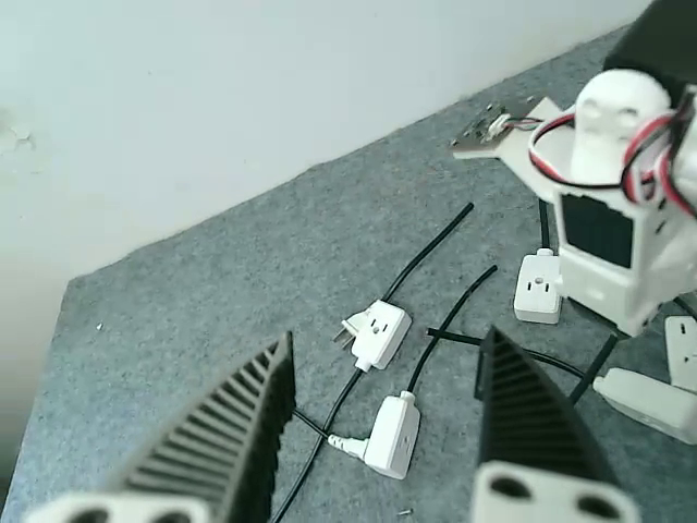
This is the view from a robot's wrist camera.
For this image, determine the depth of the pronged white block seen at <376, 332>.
15.6 in

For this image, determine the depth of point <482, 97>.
21.0 in

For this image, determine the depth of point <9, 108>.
18.8 in

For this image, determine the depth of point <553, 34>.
19.8 in

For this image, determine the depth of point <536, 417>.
3.6 in

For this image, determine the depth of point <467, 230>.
17.3 in

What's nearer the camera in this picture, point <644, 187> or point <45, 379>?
point <644, 187>

